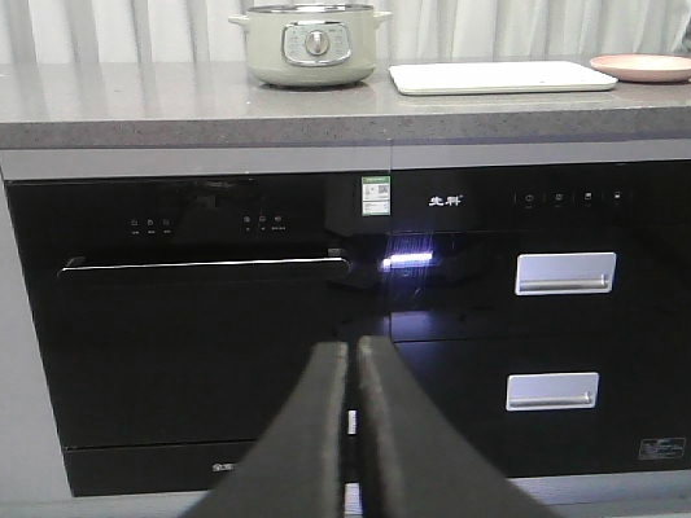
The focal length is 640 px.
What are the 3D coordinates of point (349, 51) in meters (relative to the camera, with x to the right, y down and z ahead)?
(0.007, -0.363, 1.100)

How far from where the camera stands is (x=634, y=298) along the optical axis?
1109 mm

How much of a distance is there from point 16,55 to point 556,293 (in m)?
1.34

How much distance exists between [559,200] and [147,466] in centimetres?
86.9

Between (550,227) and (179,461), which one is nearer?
(550,227)

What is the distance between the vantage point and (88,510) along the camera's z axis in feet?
4.11

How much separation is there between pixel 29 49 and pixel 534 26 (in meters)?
1.21

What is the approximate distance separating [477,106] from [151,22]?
885mm

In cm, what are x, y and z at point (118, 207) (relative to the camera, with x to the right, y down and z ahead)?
(-35.1, -8.0, 99.5)

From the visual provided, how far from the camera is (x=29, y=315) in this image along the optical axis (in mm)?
1061

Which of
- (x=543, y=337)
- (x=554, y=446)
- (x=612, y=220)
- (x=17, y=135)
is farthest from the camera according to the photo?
(x=554, y=446)

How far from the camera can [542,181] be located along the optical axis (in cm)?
101.1

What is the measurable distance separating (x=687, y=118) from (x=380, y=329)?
0.58m

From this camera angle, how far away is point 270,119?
0.94m

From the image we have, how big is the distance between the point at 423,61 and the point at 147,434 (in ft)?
3.25

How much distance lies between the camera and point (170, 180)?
0.98 meters

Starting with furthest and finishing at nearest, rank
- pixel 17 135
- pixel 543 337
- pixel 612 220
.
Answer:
pixel 543 337
pixel 612 220
pixel 17 135

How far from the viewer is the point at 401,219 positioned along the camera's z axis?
102.8 centimetres

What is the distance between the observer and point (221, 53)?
151.2 cm

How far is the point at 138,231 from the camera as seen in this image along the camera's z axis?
101.3cm

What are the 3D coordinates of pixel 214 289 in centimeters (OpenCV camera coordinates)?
(-21.4, 4.9, 105.6)

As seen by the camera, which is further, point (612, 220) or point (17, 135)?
point (612, 220)

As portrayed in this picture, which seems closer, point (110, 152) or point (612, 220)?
point (110, 152)
